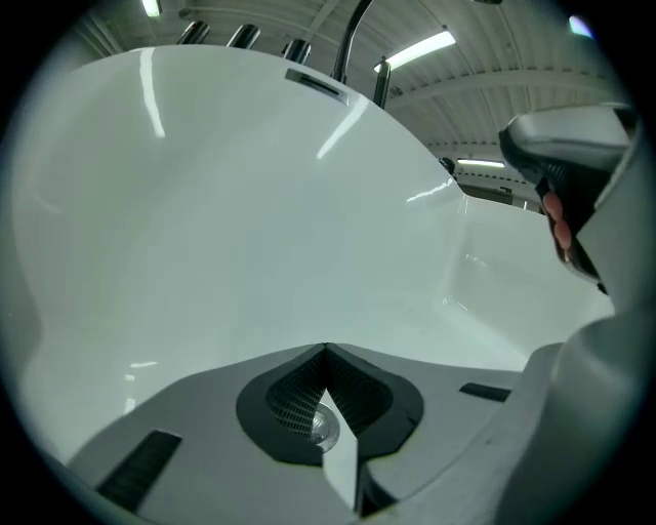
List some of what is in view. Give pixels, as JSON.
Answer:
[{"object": "stopper", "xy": [324, 428]}]

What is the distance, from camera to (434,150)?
3067mm
